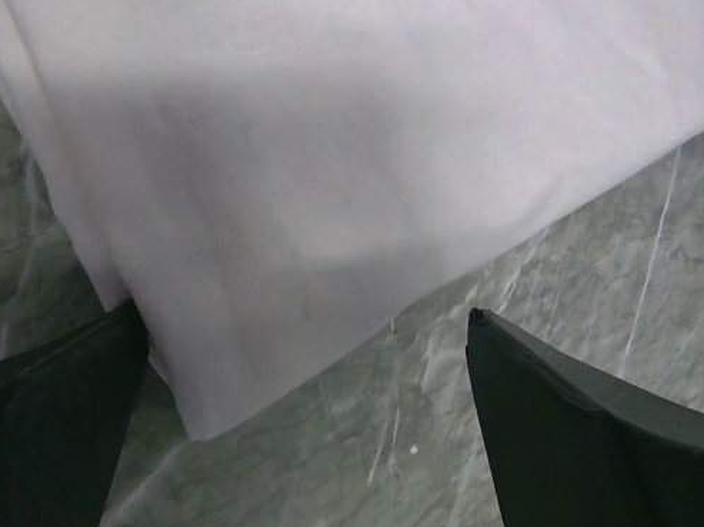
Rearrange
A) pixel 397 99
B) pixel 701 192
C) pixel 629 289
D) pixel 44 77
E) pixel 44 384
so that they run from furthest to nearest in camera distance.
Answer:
pixel 701 192 > pixel 629 289 > pixel 397 99 > pixel 44 77 > pixel 44 384

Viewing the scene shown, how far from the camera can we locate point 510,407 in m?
0.12

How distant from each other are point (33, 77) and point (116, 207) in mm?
35

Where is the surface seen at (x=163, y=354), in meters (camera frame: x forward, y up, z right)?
(0.143, -0.024, -0.049)

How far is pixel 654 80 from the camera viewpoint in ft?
0.65

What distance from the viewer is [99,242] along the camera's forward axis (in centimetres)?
13.6

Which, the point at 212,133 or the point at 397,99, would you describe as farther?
the point at 397,99

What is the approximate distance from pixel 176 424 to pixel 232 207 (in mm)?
71

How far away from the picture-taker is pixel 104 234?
13.2 cm

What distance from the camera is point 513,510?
11.4cm

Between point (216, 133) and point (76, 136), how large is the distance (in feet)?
0.10

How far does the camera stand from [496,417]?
12.5cm

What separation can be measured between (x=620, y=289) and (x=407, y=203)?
18.6 cm

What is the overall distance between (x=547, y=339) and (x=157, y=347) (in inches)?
7.29

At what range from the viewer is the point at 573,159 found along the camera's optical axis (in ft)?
0.59

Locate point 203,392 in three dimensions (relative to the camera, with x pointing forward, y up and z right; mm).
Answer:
(144, -33, -39)

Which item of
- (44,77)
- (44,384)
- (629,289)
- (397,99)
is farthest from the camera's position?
(629,289)

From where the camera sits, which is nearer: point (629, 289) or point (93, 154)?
point (93, 154)

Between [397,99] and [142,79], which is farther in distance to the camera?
[397,99]

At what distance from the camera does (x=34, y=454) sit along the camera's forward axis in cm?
9.2

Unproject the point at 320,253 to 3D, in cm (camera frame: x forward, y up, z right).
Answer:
(14.6, 0.3, -0.8)

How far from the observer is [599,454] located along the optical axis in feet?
0.26

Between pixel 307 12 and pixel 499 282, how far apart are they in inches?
5.58
